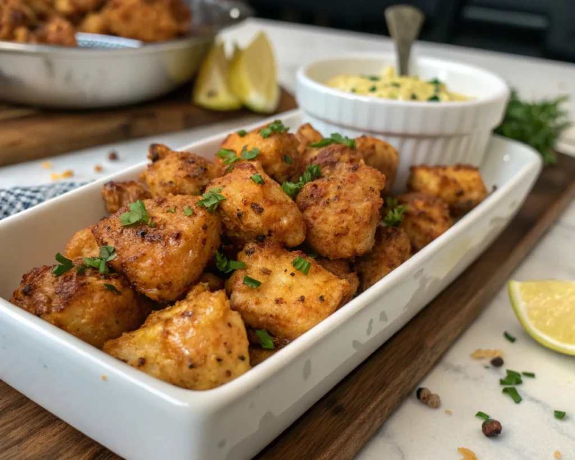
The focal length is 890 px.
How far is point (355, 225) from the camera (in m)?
0.302
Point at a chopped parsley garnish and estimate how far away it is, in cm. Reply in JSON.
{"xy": [334, 141], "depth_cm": 34.0}
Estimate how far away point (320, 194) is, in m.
0.309
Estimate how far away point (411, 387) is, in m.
0.310
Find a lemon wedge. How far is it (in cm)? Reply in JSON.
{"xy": [256, 76], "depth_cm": 50.8}
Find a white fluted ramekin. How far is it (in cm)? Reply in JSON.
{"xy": [408, 117], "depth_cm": 38.6}
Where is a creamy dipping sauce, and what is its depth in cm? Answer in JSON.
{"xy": [394, 87], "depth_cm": 40.6}
